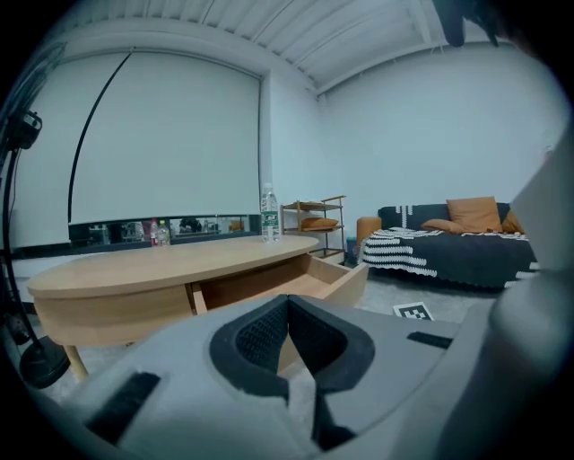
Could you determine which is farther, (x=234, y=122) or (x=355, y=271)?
(x=234, y=122)

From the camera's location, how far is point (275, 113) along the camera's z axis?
49.65 inches

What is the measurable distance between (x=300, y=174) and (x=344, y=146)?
0.930 m

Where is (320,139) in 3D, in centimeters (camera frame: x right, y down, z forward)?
(49.8, -137.9, 180.6)

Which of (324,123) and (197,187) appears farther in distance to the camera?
(324,123)

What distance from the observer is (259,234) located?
1497 millimetres

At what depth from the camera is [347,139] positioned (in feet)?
5.503

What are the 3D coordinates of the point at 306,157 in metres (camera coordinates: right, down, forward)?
(0.233, -0.919, 1.583)

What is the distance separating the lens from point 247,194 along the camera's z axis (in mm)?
1320

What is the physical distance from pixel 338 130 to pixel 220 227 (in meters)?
2.174

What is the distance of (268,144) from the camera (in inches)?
50.03

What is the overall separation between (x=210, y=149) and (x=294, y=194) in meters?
0.957

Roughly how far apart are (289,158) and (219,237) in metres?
1.121

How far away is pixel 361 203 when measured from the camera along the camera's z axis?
5.478 ft

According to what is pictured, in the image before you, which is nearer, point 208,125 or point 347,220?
point 208,125

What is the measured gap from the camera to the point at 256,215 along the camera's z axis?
1.492 metres

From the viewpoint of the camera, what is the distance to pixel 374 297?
2.633 ft

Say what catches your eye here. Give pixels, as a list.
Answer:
- table (160, 264)
- drawer (332, 279)
